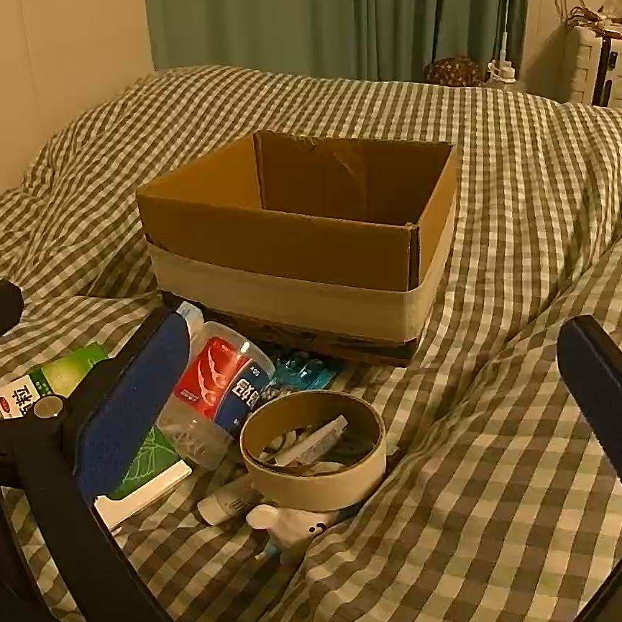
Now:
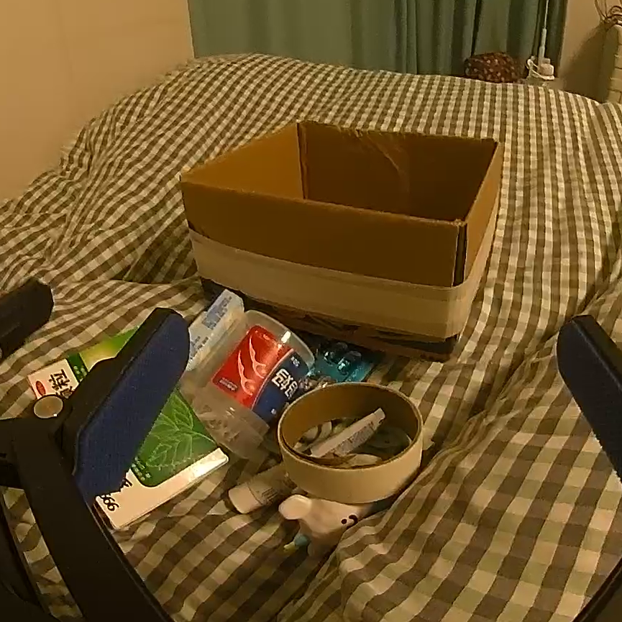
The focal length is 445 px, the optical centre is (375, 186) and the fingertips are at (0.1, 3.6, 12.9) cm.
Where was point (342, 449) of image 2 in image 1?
[306, 457]
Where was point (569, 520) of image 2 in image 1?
[535, 522]
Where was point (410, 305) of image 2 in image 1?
[368, 311]
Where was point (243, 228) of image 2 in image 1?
[201, 240]
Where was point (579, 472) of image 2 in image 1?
[544, 472]
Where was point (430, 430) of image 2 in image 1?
[395, 435]
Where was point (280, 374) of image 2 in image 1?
[241, 385]
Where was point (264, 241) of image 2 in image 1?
[223, 252]
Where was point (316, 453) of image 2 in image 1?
[280, 462]
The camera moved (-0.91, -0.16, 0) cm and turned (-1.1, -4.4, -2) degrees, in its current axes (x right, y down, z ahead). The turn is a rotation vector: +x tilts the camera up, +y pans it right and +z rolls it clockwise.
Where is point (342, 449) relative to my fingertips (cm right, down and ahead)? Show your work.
Same point in image 1: (306, 457)
Lens distortion: too large to triangulate
Estimated depth ≈ 22.9 cm
Right of the camera ≈ -2.0 cm
Down from the camera ≈ 15.5 cm
Offset = (right, down, depth) - fingertips = (-2.0, 15.5, 22.9) - (0.1, 3.6, 12.9) = (-2.1, 11.9, 10.0) cm
If I closed now, would that point be between the fingertips? no
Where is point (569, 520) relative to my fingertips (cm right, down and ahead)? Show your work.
Same point in image 1: (535, 522)
Lens distortion: too large to triangulate
Estimated depth ≈ 12.9 cm
Right of the camera ≈ 7.8 cm
Down from the camera ≈ 13.6 cm
Offset = (right, down, depth) - fingertips = (7.8, 13.6, 12.9) - (0.1, 3.6, 12.9) = (7.7, 10.0, 0.0) cm
If I closed now, would that point be between the fingertips? no
